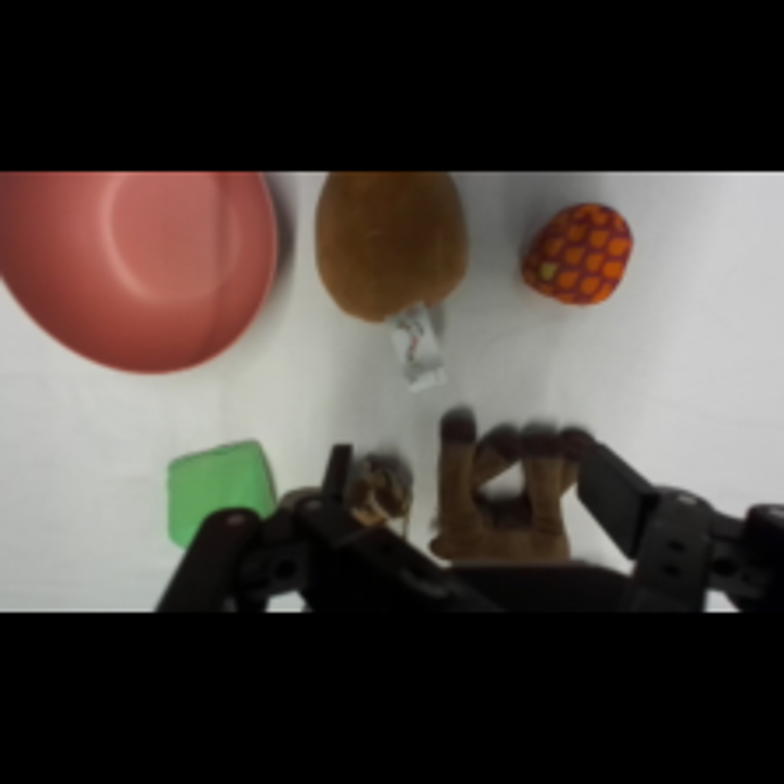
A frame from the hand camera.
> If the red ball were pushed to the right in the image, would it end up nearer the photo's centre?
no
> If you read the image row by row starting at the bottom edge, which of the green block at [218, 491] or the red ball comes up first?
the green block
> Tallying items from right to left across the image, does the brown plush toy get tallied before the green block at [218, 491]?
yes
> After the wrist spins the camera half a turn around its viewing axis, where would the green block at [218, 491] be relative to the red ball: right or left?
right
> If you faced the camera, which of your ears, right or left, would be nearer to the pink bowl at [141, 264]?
right
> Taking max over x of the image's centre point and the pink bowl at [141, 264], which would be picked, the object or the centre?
the centre
